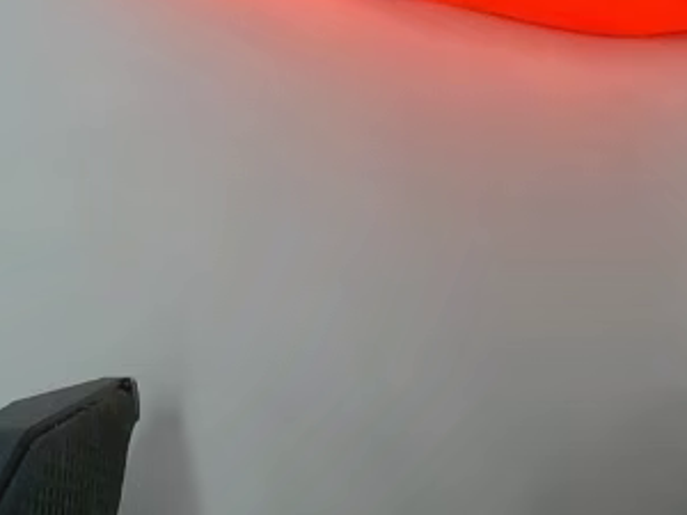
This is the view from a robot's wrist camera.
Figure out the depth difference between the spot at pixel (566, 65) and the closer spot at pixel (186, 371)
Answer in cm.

5.1 cm

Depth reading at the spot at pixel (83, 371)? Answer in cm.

11.4 cm

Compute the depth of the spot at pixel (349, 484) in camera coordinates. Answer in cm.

10.1 cm

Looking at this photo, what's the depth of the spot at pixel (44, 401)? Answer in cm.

9.1 cm

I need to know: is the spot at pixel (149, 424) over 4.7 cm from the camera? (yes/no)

yes

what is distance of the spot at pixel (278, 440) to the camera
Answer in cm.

10.5 cm

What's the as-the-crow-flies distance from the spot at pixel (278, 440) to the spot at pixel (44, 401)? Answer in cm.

2.8 cm

